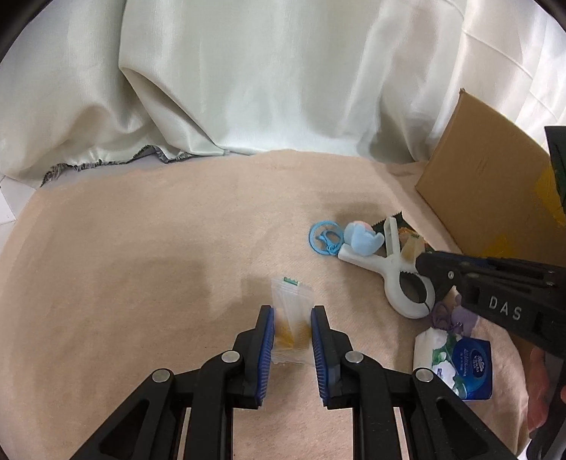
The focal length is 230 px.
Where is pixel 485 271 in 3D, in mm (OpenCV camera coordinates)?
(120, 21, 98)

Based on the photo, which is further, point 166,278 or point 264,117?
point 264,117

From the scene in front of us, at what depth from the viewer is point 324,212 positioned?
235 millimetres

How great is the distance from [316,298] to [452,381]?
0.395 ft

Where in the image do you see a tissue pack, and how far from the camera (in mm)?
(459, 360), 108 mm

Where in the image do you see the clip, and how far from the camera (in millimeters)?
[392, 259], 178 millimeters

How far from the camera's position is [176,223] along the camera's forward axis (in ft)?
0.665

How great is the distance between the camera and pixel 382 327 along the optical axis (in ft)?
0.504

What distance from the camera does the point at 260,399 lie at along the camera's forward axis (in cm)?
6.2

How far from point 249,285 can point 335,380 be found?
11.1 centimetres

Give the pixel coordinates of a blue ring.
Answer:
[324, 239]

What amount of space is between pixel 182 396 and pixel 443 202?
0.320 metres

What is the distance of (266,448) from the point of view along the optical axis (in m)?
0.089

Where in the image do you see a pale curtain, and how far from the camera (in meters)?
(250,81), 0.250 meters

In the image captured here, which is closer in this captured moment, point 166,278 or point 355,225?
point 166,278

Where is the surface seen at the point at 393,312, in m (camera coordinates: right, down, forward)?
(0.088, 0.065, 0.163)

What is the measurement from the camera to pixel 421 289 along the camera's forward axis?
163mm

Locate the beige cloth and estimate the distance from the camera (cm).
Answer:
[137, 252], 17.4 cm

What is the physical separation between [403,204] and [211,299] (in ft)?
0.814

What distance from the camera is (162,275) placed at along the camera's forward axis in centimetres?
16.3

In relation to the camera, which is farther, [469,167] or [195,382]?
[469,167]

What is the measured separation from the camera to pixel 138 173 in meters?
0.257
